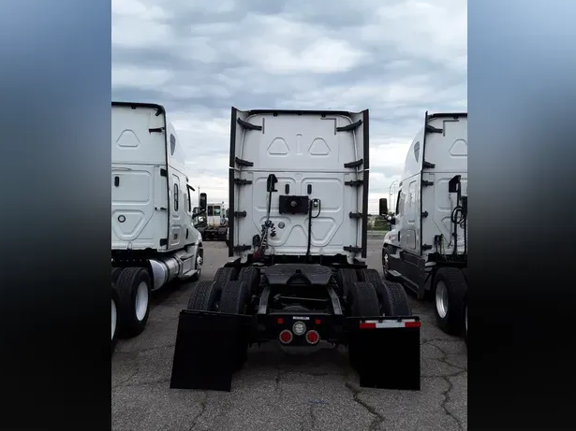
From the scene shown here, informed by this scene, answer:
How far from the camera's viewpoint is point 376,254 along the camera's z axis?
669 inches

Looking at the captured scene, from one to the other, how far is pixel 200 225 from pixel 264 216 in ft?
19.1

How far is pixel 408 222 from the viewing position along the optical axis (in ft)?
26.6

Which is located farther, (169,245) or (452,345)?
(169,245)

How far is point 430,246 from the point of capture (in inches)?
276

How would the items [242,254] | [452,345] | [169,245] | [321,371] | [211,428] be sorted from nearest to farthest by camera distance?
[211,428], [321,371], [452,345], [242,254], [169,245]

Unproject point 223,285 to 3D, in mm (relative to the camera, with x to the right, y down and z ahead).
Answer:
(-792, 861, 4909)

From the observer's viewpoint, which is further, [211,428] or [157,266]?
[157,266]

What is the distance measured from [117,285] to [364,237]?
3654 mm

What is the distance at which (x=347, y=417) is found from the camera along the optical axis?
3.35m

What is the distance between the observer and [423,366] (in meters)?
4.51

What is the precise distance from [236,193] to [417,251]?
3.46 metres

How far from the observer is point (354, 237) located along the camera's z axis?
626 cm

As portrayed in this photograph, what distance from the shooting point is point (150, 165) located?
7.00m

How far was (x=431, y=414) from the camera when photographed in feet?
11.2

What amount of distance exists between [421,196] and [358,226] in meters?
1.54

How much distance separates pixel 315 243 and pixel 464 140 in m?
3.24

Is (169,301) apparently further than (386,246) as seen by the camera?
No

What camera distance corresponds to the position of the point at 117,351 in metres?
5.07

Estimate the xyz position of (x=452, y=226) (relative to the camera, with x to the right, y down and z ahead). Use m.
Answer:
(2.88, 0.20, 6.99)

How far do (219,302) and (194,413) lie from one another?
4.32 ft

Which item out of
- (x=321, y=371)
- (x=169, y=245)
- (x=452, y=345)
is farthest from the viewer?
(x=169, y=245)

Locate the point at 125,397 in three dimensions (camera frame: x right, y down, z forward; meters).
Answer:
(-1.51, 1.70, 3.71)
